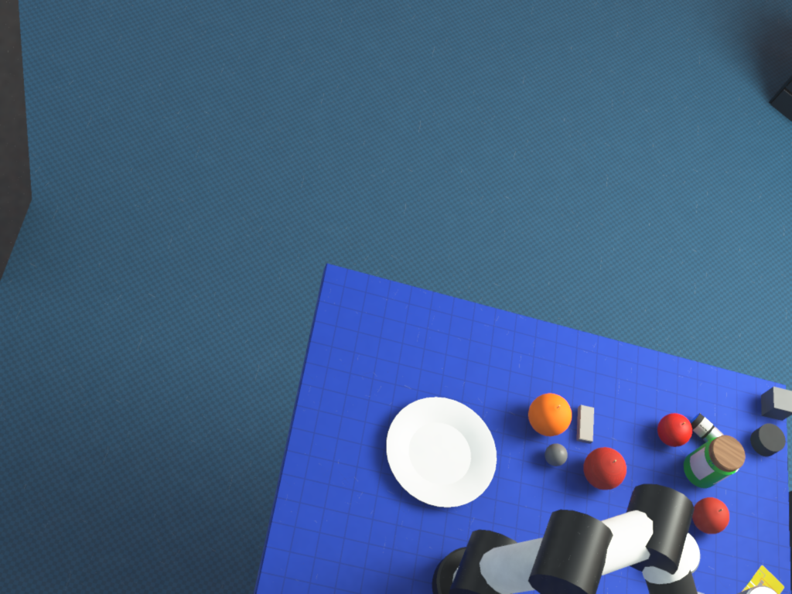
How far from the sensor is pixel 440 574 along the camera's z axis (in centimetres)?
175.8

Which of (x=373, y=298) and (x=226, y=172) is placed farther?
(x=226, y=172)

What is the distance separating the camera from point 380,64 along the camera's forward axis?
10.344ft

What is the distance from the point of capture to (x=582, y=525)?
1.507 meters

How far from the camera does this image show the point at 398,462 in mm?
1851

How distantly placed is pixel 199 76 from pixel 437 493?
1.583 metres

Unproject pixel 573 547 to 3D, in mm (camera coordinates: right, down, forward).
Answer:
(242, 341, 1490)

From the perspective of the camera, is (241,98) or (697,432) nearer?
(697,432)

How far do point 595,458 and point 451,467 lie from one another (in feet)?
0.826

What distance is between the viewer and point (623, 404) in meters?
2.029

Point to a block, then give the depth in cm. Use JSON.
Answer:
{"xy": [585, 424], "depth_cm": 197.4}

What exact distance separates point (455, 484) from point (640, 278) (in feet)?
4.478

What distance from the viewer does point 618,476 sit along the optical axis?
1.889 metres

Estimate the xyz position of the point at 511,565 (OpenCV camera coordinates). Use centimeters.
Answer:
(16.8, 39.1, 159.1)

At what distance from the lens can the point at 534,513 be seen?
74.22 inches

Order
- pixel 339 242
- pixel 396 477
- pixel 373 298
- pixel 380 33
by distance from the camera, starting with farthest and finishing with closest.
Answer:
1. pixel 380 33
2. pixel 339 242
3. pixel 373 298
4. pixel 396 477

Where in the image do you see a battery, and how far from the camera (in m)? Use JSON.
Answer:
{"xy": [704, 428], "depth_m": 2.014}

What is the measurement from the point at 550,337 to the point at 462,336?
0.174m

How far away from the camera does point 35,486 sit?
237.6cm
